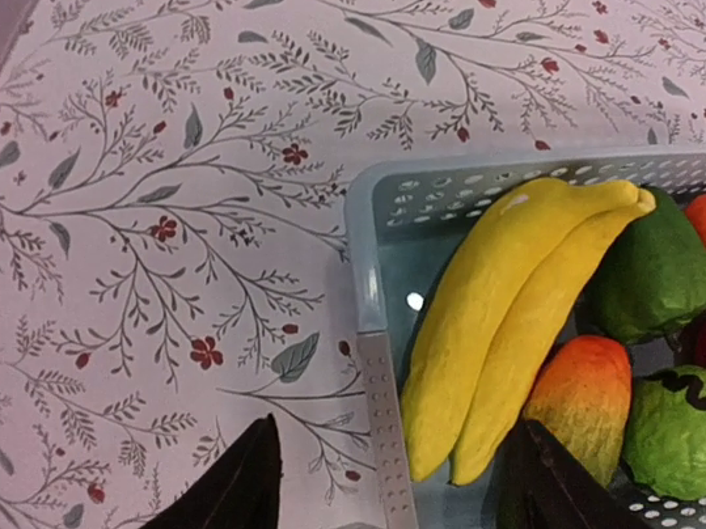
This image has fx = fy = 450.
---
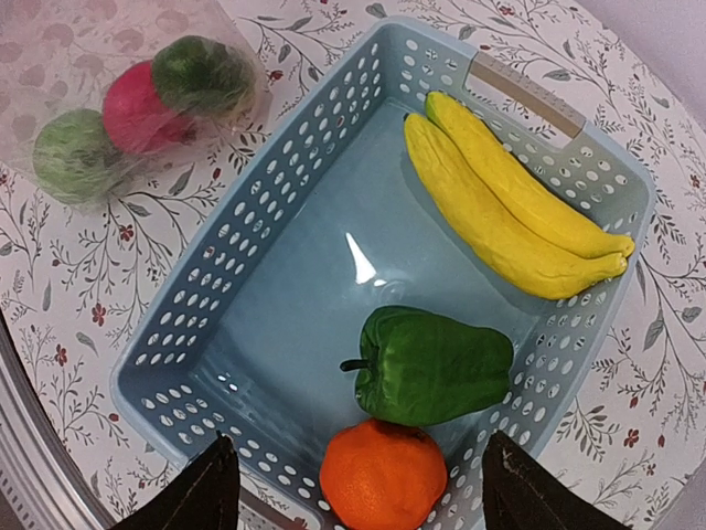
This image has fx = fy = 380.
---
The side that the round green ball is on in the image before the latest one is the right.
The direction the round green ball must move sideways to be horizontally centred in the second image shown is right.
